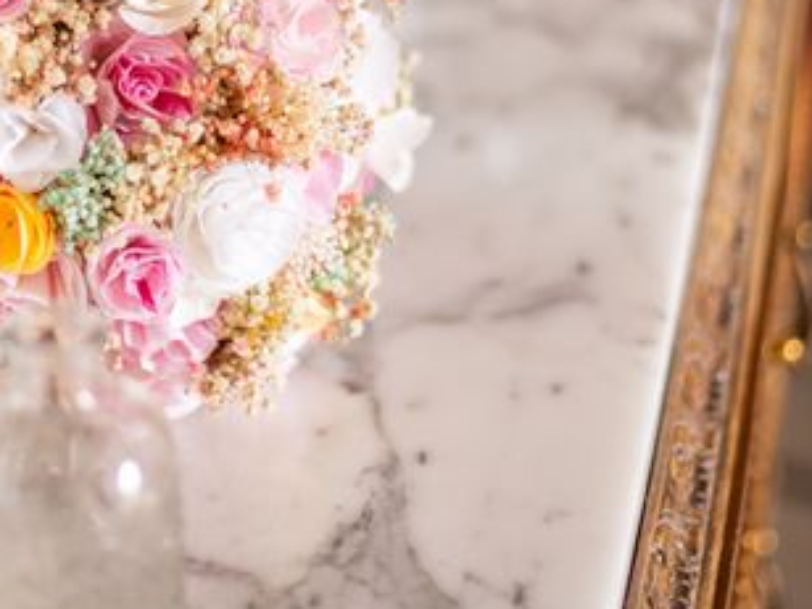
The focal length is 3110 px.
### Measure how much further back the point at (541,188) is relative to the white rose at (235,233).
Depth difference is 9.9 in.

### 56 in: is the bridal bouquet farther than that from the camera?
no

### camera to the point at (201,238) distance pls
41.4 in, roughly.

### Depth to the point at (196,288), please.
41.9 in from the camera.

